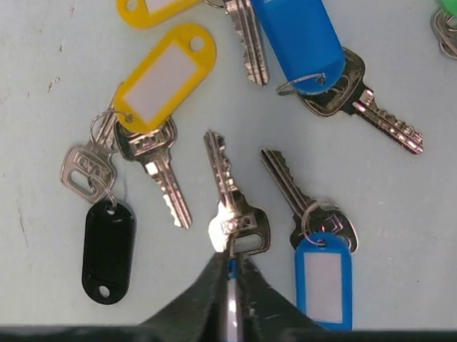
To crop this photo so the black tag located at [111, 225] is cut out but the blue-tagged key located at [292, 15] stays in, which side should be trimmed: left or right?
Left.
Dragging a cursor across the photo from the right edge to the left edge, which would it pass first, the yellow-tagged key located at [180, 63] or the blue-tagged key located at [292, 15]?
The blue-tagged key.
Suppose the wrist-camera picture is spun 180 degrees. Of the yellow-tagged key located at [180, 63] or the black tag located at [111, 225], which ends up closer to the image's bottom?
The yellow-tagged key.
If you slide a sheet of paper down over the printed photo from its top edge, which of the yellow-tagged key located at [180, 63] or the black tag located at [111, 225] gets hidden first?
The yellow-tagged key.
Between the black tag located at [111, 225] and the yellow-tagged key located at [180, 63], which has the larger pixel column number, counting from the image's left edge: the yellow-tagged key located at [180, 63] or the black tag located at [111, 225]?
The yellow-tagged key.
